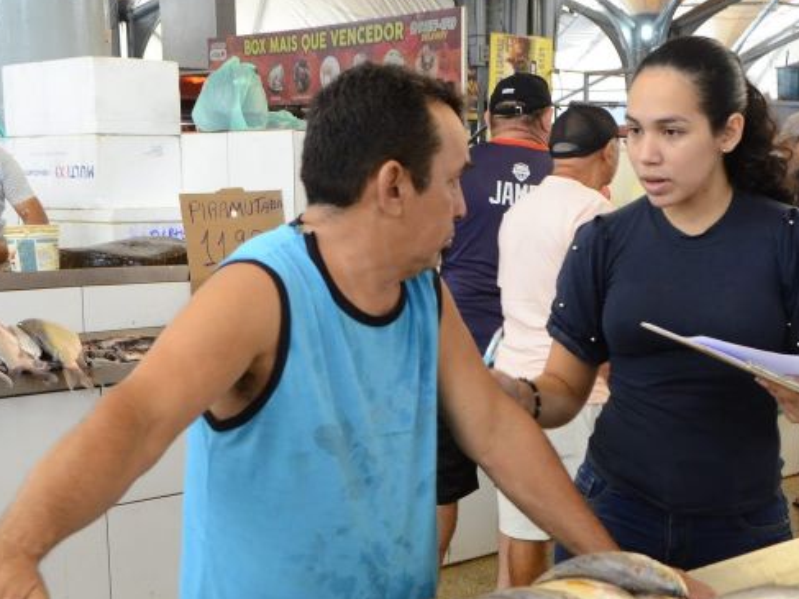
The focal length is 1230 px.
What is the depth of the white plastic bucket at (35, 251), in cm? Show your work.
Opposite edges: (7, 247), (59, 247)
Actual size ≈ 21.6 cm
Size in pixels = 59 − 7 = 52 px
Depth = focal length × actual size / size in pixels = 1230 × 21.6 / 52 = 510.9 cm
